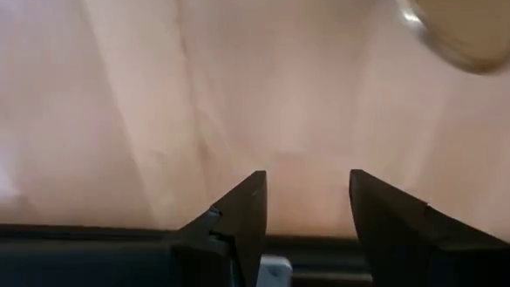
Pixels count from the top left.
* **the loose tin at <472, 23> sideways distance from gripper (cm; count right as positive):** 8.1
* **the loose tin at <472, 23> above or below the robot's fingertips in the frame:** above
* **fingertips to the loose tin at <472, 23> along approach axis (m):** 0.047
